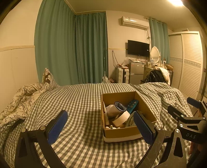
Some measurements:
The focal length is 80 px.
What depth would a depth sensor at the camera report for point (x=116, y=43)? 201 cm
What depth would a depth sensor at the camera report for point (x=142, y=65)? 185 cm
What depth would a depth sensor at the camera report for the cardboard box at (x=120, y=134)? 22 cm
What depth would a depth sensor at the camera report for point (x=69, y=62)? 169 cm
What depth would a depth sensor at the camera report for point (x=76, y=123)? 36 cm
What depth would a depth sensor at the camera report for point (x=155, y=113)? 37 cm
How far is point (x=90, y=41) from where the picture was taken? 203 cm
